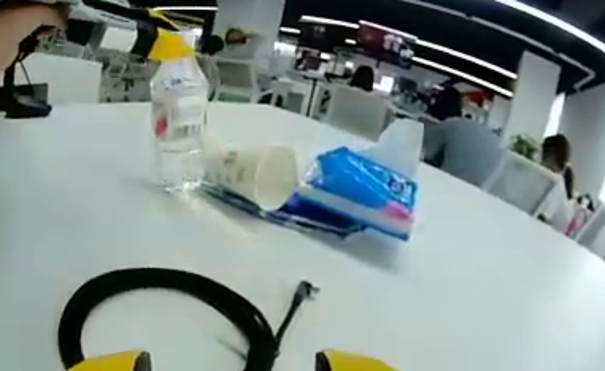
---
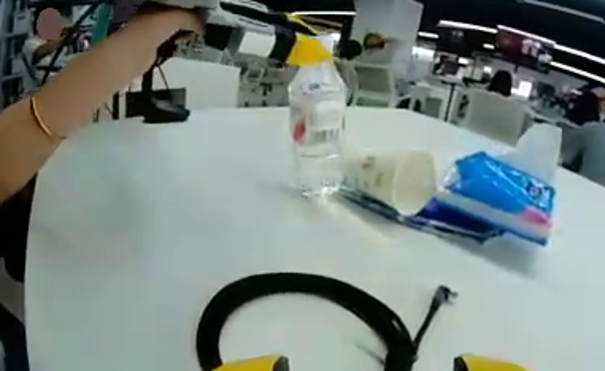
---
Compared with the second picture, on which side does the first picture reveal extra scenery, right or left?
right
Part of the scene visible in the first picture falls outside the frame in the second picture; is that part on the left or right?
right
